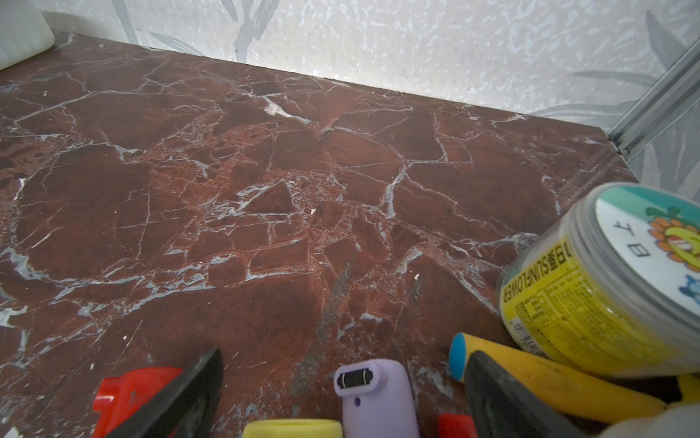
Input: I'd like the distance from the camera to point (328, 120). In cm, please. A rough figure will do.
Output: ~31 cm.
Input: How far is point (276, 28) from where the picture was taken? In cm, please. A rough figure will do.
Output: ~38 cm.
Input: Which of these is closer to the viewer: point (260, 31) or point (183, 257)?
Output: Point (183, 257).
